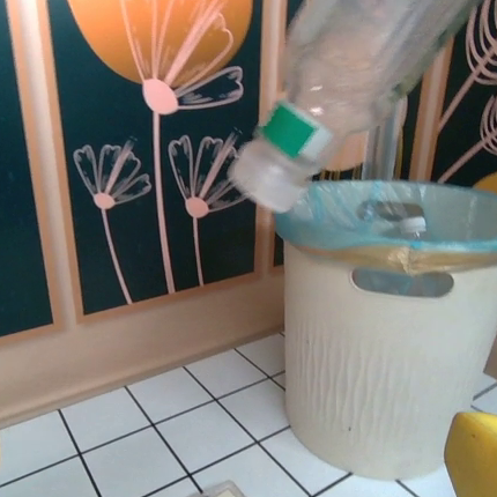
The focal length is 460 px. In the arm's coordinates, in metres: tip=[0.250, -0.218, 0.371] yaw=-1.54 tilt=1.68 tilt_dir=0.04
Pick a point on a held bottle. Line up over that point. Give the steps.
Held bottle: at (343, 68)
Spot straight below the gripper: below the picture
Error right in the picture ≈ 0.059 m
Error up in the picture ≈ 0.166 m
Picture right, in the arm's axes = (cos(yaw), sin(yaw)) = (cos(-1.54), sin(-1.54)) = (0.031, -1.000)
Picture up, in the arm's axes = (-sin(yaw), cos(yaw)) = (1.000, 0.031)
Move = error right × picture right + error up × picture up = 0.059 × (0.031, -1.000) + 0.166 × (1.000, 0.031) = (0.168, -0.054) m
Goal = tip + move = (0.250, -0.218) + (0.168, -0.054) = (0.418, -0.272) m
Distance to move = √(0.168² + (-0.054)²) = 0.176 m
Lined up already (within 0.02 m)? 0.176 ≥ 0.02, so no
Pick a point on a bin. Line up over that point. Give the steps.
Bin: at (401, 357)
Spot straight below the gripper: below the picture
Error right in the picture ≈ 0.173 m
Error up in the picture ≈ 0.297 m
Picture right, in the arm's axes = (cos(yaw), sin(yaw)) = (cos(-1.54), sin(-1.54)) = (0.031, -1.000)
Picture up, in the arm's axes = (-sin(yaw), cos(yaw)) = (1.000, 0.031)
Move = error right × picture right + error up × picture up = 0.173 × (0.031, -1.000) + 0.297 × (1.000, 0.031) = (0.302, -0.164) m
Goal = tip + move = (0.250, -0.218) + (0.302, -0.164) = (0.552, -0.382) m
Distance to move = √(0.302² + (-0.164)²) = 0.344 m
Lined up already (within 0.02 m)? 0.344 ≥ 0.02, so no
